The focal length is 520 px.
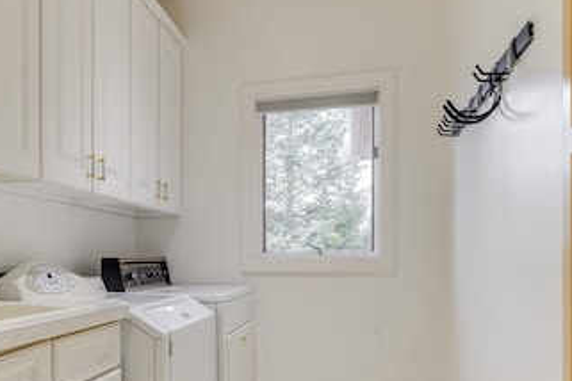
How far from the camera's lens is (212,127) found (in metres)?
3.22

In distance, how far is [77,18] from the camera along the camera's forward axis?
1945 millimetres

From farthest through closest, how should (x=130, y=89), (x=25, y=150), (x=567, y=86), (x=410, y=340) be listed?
(x=410, y=340)
(x=130, y=89)
(x=25, y=150)
(x=567, y=86)

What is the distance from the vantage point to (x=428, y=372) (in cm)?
292

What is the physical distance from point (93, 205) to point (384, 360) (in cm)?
181

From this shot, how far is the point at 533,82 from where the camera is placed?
165 cm

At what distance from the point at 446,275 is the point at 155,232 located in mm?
1682

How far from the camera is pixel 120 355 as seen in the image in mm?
1559

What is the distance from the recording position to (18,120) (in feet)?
5.03

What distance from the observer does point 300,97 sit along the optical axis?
10.5 ft

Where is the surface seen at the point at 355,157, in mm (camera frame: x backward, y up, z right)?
(-3206, 176, 379)

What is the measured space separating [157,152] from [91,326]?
1517 millimetres

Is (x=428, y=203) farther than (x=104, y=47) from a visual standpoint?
Yes

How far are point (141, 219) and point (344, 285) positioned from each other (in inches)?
51.2

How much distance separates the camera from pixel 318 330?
3.00 m

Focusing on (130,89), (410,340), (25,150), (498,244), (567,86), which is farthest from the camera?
(410,340)

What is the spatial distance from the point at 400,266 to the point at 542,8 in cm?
166

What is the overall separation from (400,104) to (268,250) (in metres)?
1.09

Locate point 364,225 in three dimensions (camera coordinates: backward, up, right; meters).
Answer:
(-3.15, -0.22, 0.43)

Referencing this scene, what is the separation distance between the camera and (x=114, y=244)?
2850 mm

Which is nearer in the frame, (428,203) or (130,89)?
(130,89)

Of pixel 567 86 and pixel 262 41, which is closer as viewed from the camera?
pixel 567 86

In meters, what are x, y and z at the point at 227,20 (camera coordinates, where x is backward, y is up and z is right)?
(-3.30, 1.02, -0.38)
